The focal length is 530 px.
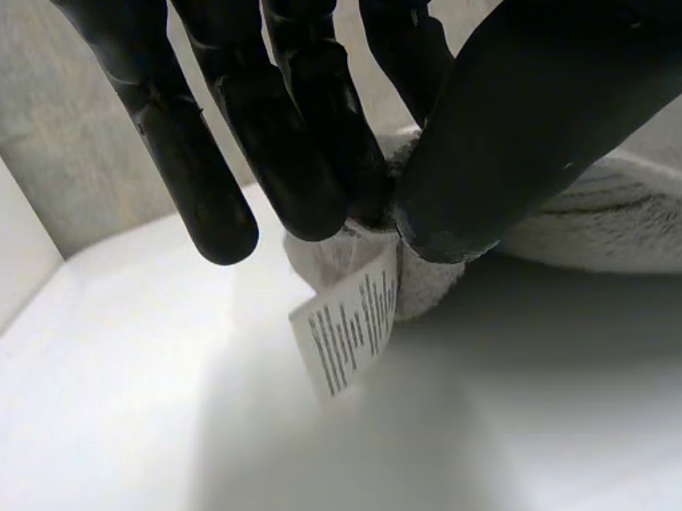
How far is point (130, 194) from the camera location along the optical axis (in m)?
0.623

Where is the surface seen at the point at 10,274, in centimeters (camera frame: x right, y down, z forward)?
(-31.1, 1.7, 51.1)

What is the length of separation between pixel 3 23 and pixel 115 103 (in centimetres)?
12.3

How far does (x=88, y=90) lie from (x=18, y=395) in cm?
36.5

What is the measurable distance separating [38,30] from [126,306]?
33.6cm

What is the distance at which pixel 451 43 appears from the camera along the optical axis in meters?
0.625

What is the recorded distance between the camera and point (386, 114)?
2.097ft

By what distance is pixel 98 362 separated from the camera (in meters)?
0.344

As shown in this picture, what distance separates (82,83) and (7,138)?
10.0cm

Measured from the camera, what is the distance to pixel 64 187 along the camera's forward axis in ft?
1.996

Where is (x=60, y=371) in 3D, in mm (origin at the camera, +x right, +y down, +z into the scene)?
(-180, 75, 349)

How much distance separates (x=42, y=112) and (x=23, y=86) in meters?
0.030

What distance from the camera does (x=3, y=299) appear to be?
1.589 ft

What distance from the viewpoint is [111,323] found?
395 millimetres

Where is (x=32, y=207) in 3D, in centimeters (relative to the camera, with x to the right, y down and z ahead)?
(-34.6, -5.4, 60.8)

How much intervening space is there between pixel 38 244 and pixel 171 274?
0.732 ft

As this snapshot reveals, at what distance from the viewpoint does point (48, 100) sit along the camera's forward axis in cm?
57.5

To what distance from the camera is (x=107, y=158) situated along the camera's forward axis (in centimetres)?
60.5
